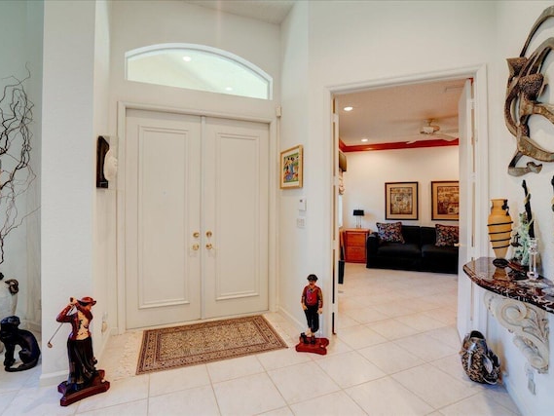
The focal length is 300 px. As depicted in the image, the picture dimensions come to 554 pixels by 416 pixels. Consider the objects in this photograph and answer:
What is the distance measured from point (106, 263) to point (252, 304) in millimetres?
1563

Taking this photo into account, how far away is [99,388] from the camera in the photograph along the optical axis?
2.00 m

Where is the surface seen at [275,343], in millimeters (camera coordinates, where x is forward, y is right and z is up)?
(2698, -16, -1228)

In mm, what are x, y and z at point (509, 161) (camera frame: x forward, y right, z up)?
(2035, 1623, 326)

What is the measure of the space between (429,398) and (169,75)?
3555mm

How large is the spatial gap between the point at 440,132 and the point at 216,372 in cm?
514

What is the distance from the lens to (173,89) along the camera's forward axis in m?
3.04

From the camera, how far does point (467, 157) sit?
97.2 inches

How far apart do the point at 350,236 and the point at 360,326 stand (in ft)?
12.2

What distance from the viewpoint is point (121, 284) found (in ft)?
9.49

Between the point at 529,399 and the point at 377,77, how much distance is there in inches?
97.3

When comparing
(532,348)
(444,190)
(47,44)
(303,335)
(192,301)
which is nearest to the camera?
(532,348)

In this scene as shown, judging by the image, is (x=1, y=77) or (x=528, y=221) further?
(x=1, y=77)

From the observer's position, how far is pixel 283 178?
324cm

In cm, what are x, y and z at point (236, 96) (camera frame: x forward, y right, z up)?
(327, -45, 122)

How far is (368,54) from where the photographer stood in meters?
2.56

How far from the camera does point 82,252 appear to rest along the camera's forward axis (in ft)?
7.01

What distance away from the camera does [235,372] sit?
224cm

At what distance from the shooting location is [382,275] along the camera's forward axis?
549 cm

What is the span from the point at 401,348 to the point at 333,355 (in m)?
0.65

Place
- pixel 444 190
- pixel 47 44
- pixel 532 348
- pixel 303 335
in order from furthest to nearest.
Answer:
pixel 444 190 → pixel 303 335 → pixel 47 44 → pixel 532 348

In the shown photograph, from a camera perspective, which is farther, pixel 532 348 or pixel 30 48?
pixel 30 48

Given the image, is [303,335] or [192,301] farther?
[192,301]
